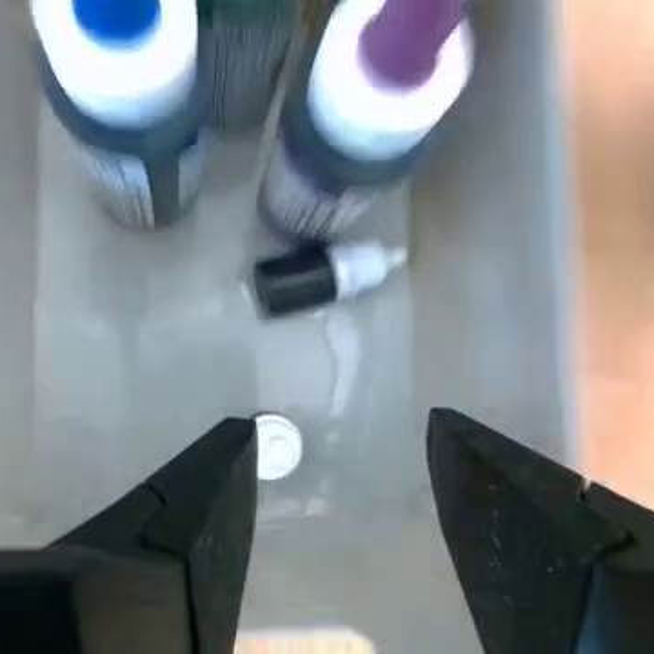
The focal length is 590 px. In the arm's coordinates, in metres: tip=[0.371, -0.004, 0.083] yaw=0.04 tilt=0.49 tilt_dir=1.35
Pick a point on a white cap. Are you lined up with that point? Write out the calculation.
White cap: pixel (126, 80)
Going straight down, the gripper lands at: (283, 414)
Gap right in the image ≈ -0.040 m
Gap up in the image ≈ 0.061 m
Image right, in the arm's axes = (cos(yaw), sin(yaw)) = (cos(0.04), sin(0.04)) = (0.999, 0.040)
Image up, in the arm's axes = (-sin(yaw), cos(yaw)) = (-0.040, 0.999)
Move = gap right * image right + gap up * image up = -0.040 * (0.999, 0.040) + 0.061 * (-0.040, 0.999) = (-0.042, 0.059) m
Target = tip + move = (0.371, -0.004) + (-0.042, 0.059) = (0.329, 0.055) m
Length of the move = sqrt((-0.042)^2 + 0.059^2) = 0.072 m
Lined up (within 0.02 m)? 0.072 >= 0.02, so no
